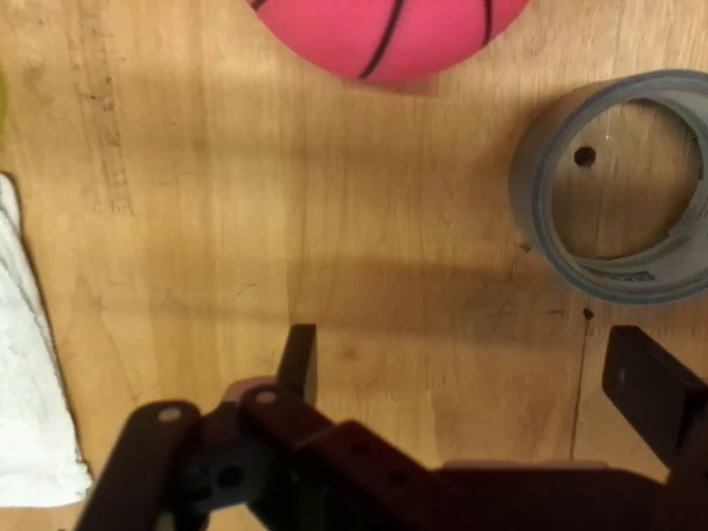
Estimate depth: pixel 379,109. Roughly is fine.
Pixel 379,109 sits about 255 millimeters away.
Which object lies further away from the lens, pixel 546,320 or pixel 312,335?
It would be pixel 546,320.
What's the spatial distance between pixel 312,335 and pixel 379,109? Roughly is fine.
roughly 145 millimeters
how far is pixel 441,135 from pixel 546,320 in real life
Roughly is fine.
My estimate is 107 millimeters.
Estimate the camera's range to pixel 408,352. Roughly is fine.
Depth: 284 millimeters.
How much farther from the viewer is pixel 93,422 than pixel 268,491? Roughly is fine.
Pixel 93,422 sits 198 millimeters further back.
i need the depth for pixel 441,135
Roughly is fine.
Roughly 255 millimeters from the viewpoint.
